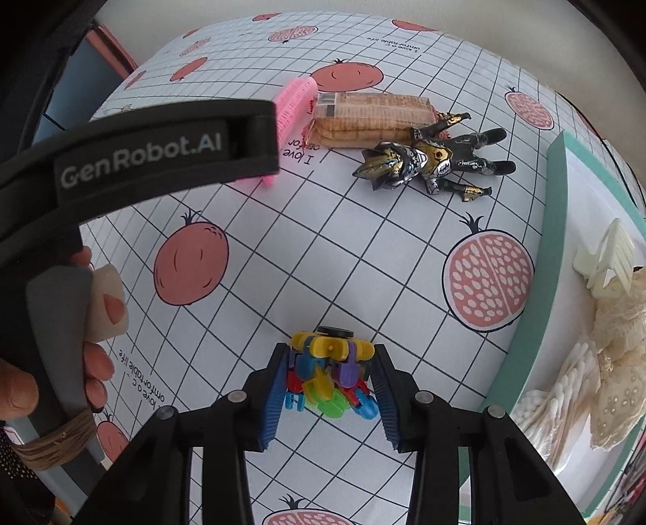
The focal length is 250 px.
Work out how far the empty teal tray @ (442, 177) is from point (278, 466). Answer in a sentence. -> I can't answer that: there isn't an empty teal tray in the photo.
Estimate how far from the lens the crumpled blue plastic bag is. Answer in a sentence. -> I can't find the crumpled blue plastic bag in this picture.
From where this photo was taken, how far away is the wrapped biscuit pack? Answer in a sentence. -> Measured from the camera, the wrapped biscuit pack is 142 mm away.
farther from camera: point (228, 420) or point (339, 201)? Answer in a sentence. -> Of point (228, 420) and point (339, 201), the camera is farther from point (339, 201).
